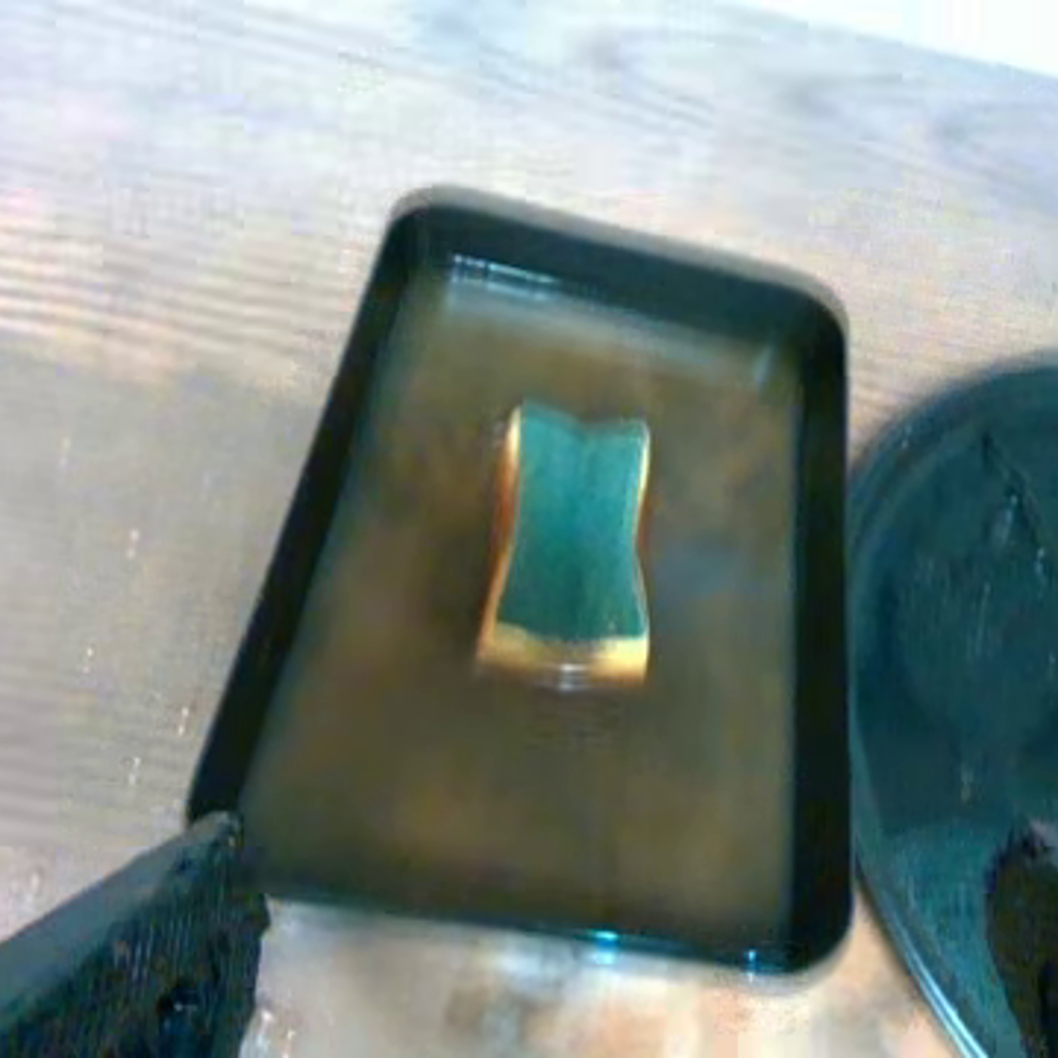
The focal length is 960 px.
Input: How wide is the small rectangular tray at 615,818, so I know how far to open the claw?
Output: 19.4 centimetres.
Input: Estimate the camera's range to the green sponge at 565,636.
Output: 30.5 centimetres.
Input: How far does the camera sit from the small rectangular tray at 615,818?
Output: 30.7 centimetres.
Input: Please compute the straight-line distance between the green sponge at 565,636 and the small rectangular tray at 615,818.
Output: 6.1 centimetres.
